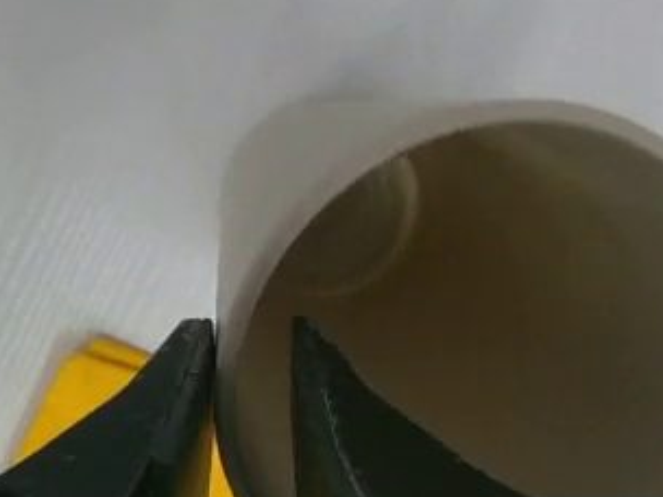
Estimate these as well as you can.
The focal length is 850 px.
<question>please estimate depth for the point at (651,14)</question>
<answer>Close to 26.7 centimetres.</answer>
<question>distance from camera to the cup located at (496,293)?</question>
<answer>Depth: 19.5 centimetres.</answer>
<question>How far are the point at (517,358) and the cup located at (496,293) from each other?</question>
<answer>~2.0 centimetres</answer>
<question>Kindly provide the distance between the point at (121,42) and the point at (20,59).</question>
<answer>Straight line: 2.7 centimetres.</answer>
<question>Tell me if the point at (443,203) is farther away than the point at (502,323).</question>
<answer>yes</answer>
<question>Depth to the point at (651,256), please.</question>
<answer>Close to 15.8 centimetres.</answer>
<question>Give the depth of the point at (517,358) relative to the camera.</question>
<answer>About 18.0 centimetres.</answer>
